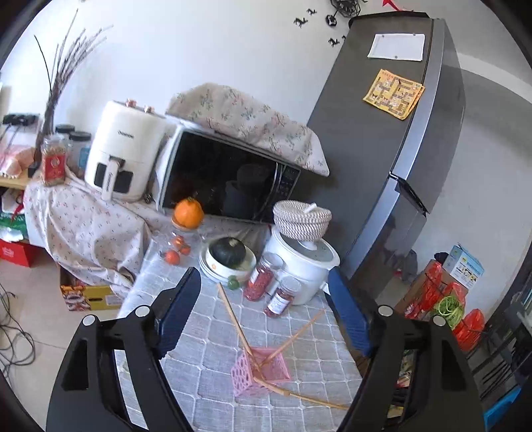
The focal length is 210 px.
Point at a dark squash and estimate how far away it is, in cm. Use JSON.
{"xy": [228, 251], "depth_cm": 57.1}
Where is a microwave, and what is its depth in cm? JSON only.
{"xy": [235, 180], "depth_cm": 64.3}
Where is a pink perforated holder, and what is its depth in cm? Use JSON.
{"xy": [276, 372], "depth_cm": 29.2}
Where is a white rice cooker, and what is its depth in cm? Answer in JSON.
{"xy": [309, 261], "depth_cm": 52.8}
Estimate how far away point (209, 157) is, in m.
0.56
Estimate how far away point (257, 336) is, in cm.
44.8
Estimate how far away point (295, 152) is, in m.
0.67
